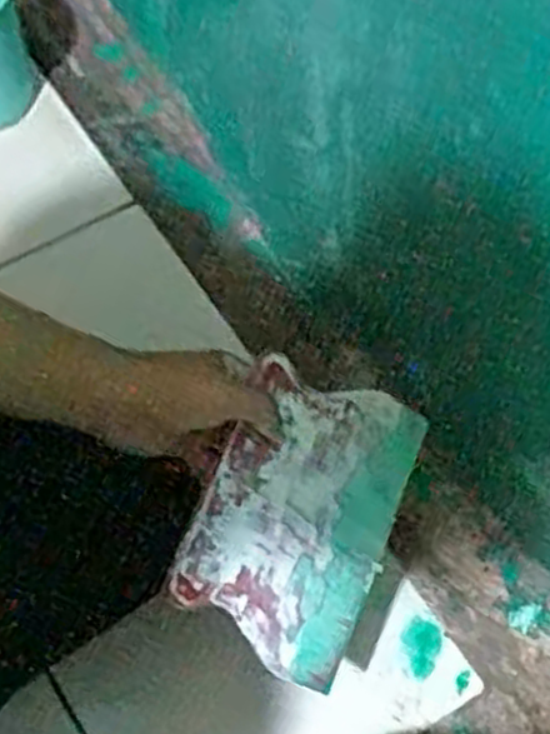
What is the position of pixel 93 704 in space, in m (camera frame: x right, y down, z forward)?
(-0.150, 0.276, 0.758)

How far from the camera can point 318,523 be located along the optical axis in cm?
65.2

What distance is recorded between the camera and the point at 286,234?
0.943 metres

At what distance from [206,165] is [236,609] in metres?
0.573

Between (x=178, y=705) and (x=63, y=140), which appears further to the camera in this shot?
(x=63, y=140)

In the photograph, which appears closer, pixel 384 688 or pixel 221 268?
pixel 384 688

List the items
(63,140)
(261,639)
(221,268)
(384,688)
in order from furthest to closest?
(63,140) > (221,268) > (384,688) > (261,639)

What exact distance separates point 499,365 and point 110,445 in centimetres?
25.8

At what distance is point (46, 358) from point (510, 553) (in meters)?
0.431

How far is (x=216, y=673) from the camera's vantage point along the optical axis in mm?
772

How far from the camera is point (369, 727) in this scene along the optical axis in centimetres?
73.6

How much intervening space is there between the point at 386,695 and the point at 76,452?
0.333 meters

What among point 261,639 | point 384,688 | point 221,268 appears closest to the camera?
point 261,639

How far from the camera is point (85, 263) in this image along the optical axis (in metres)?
1.047

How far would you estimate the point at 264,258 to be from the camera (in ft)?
3.175

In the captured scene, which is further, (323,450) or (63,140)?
(63,140)

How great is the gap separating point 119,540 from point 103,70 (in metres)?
0.681

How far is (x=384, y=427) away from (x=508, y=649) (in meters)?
0.236

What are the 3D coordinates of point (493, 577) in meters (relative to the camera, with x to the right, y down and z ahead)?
(0.188, 0.180, 0.791)

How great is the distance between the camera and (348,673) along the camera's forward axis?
76.0cm

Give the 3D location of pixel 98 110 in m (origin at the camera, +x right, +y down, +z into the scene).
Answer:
(-0.189, -0.270, 1.123)

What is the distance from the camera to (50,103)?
1.124m

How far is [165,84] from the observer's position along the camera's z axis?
1.109 m
